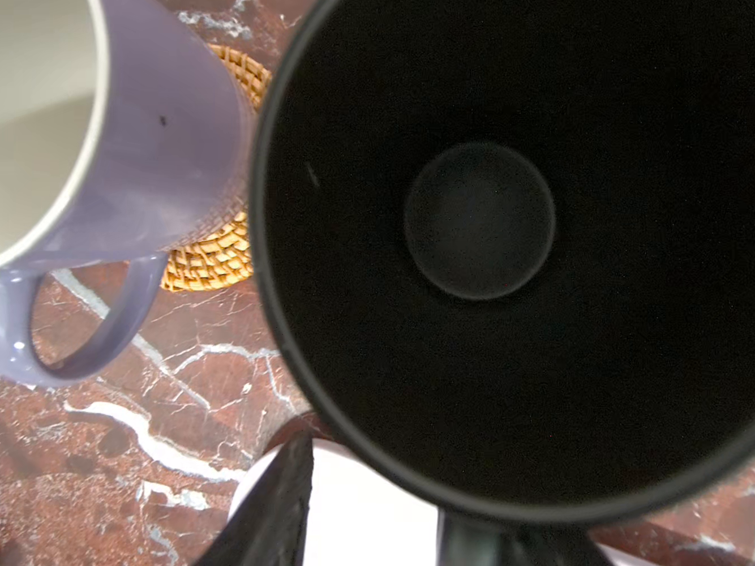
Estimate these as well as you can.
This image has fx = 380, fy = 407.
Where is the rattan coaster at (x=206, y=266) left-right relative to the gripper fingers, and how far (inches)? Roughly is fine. left 3 in
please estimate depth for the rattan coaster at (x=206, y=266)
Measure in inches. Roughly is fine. 7 in
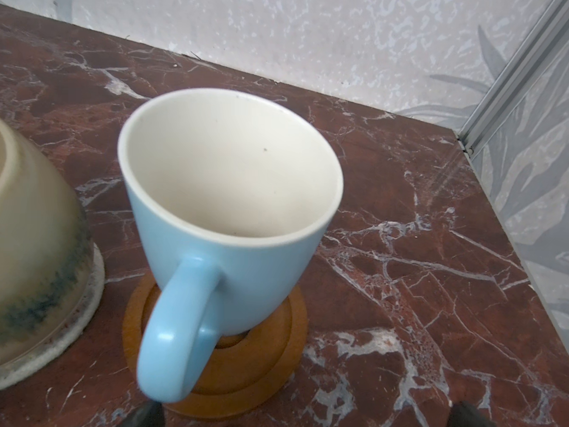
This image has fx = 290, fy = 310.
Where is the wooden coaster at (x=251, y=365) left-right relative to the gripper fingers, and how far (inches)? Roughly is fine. left 1 in
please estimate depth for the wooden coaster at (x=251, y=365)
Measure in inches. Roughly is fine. 7 in
